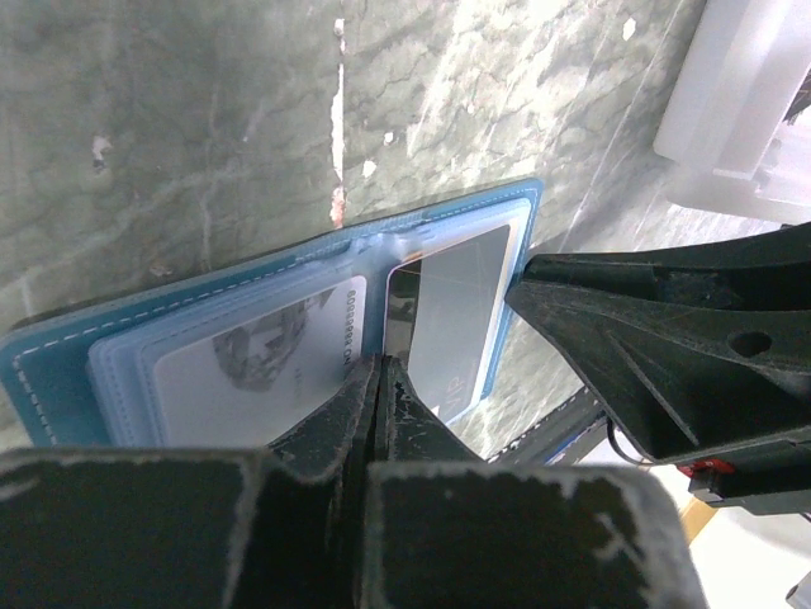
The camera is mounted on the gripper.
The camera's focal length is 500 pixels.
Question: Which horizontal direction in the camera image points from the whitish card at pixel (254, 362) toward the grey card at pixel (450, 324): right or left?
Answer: right

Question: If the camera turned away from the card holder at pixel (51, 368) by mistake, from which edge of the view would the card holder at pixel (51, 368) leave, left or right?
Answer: left

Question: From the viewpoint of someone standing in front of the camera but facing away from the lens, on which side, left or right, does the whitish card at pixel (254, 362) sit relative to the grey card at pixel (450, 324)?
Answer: left

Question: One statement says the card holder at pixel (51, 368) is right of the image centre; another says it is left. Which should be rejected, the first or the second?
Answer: the first

